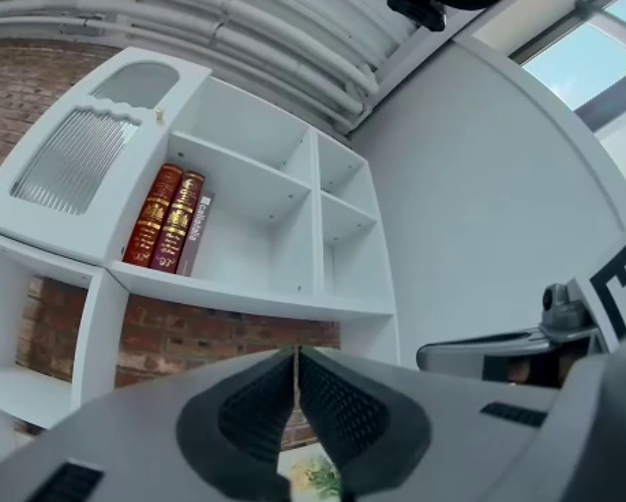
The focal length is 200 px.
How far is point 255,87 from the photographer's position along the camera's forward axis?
106.3cm

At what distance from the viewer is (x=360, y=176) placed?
0.84 m

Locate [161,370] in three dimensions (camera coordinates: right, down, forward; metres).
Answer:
(-0.398, 0.327, 0.425)

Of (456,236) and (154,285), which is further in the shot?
(456,236)

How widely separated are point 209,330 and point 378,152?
136.5cm

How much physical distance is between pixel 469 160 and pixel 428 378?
1.07 meters

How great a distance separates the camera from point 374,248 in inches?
27.53

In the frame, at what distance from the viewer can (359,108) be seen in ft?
3.80

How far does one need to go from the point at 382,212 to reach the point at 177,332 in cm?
111.4

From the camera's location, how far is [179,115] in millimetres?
370

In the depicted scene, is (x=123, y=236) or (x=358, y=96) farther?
(x=358, y=96)

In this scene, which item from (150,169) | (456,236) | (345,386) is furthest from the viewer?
(456,236)

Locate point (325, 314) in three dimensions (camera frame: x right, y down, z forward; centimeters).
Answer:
(3.5, 17.5, 55.9)

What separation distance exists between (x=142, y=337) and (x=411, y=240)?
1109 millimetres

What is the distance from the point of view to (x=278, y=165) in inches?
32.88

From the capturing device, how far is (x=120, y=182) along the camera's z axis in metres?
0.25

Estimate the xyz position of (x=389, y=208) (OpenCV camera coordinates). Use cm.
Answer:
(42.7, -23.7, 111.1)

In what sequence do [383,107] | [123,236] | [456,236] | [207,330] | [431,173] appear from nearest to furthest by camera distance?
[123,236] → [207,330] → [456,236] → [431,173] → [383,107]

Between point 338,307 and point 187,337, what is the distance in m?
0.43

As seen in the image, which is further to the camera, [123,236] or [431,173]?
[431,173]

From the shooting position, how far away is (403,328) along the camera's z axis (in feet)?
2.91

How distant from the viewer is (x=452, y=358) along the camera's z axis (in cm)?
12.7

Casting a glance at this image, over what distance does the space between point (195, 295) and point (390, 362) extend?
0.56m
